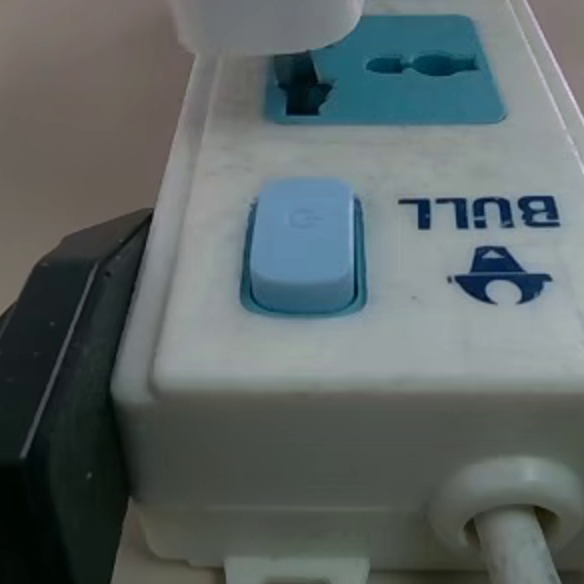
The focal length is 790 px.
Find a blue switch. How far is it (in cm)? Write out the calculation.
Location: (303, 275)
Edge pixels: (249, 247), (357, 247)
Size in the image = 357 - 249 = 108 px
Actual size ≈ 1.1 cm
Depth = focal length × actual size / size in the image = 790 × 1.1 / 108 = 8.0 cm
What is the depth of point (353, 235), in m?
0.084
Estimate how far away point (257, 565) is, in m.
0.089
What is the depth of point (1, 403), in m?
0.062
